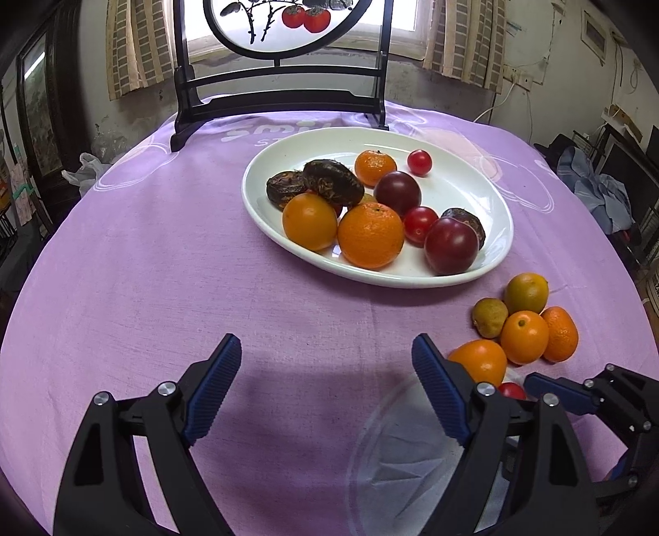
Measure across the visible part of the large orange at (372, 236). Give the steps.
Real size ~ 4.4 cm
Edge pixels: (337, 236), (404, 236)
Size in the image = 404 - 337 = 67 px
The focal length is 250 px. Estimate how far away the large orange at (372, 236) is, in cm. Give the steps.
Depth = focal length * real size / size in the image = 250 * 4.4 / 67 = 16.4 cm
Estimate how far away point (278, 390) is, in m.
0.128
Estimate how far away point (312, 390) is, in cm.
13.0
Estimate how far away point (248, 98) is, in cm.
35.0
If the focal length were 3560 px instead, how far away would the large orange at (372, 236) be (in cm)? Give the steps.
Depth = focal length * real size / size in the image = 3560 * 4.4 / 67 = 233.8 cm
